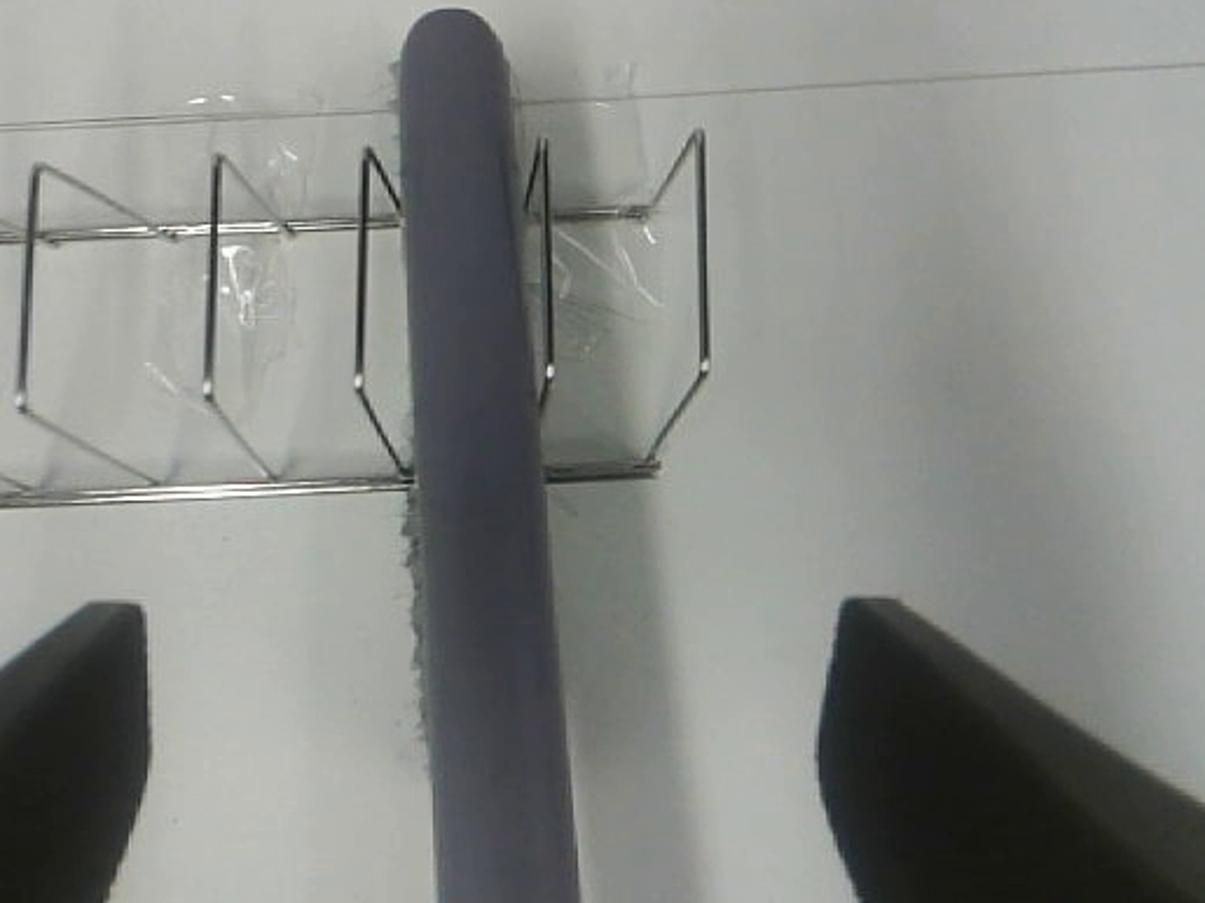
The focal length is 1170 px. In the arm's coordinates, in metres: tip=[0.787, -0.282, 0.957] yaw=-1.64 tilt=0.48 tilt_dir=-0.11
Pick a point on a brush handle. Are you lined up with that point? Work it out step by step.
Brush handle: pixel (476, 440)
Where the gripper would land: (456, 594)
Error right in the picture ≈ 0.004 m
Error up in the picture ≈ 0.032 m
Picture right, in the arm's axes = (cos(yaw), sin(yaw)) = (cos(-1.64), sin(-1.64)) = (-0.069, -0.998)
Picture up, in the arm's axes = (-sin(yaw), cos(yaw)) = (0.998, -0.069)
Move = error right × picture right + error up × picture up = 0.004 × (-0.069, -0.998) + 0.032 × (0.998, -0.069) = (0.032, -0.006) m
New position = tip + move = (0.787, -0.282) + (0.032, -0.006) = (0.819, -0.288) m
Length of the move = √(0.032² + (-0.006)²) = 0.033 m
Lined up (within 0.02 m)? 0.033 ≥ 0.02, so no
